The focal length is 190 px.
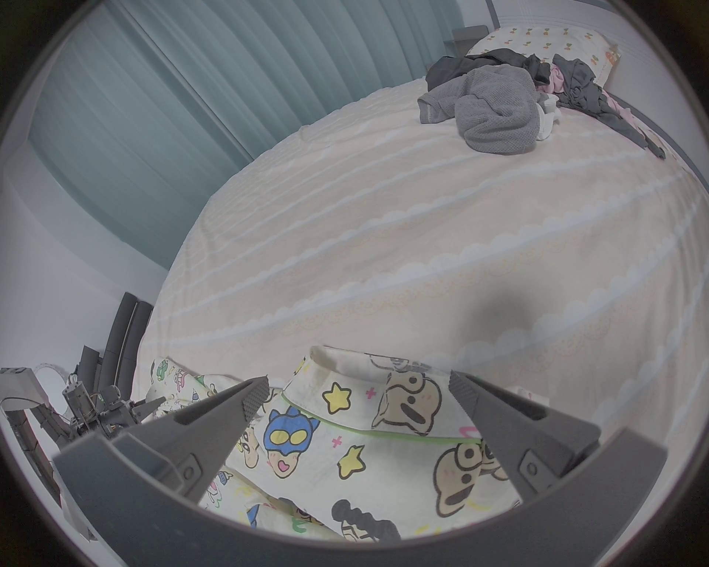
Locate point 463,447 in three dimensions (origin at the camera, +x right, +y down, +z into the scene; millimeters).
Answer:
(49, 73, 62)

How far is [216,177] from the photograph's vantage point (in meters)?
1.10

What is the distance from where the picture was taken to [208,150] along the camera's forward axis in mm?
929

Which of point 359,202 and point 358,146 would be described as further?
point 358,146

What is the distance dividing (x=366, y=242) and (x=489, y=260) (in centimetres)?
12.1

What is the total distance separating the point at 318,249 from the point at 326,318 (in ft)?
0.31

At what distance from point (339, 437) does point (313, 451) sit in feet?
0.08

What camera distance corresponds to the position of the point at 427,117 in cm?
29.2

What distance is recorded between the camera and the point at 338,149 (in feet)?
1.23

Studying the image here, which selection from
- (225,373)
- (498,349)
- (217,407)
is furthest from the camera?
(225,373)

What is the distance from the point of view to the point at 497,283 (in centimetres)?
12.6

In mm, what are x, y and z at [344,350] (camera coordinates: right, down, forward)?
(-8, 55, 154)

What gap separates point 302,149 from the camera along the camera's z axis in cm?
52.2

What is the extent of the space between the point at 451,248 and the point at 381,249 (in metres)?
0.07

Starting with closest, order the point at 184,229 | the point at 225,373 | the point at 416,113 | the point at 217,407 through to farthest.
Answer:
the point at 217,407
the point at 225,373
the point at 416,113
the point at 184,229

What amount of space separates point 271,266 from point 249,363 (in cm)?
13.7

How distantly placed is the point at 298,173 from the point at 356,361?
1.473 feet

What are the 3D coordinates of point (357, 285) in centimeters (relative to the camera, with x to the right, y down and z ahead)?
(0.3, 0.1, 17.9)

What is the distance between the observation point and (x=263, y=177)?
0.56 m

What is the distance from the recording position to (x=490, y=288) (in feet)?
0.42

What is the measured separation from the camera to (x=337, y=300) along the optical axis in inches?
7.14

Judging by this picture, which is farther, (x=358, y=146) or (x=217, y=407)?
(x=358, y=146)

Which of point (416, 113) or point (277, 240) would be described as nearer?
point (277, 240)
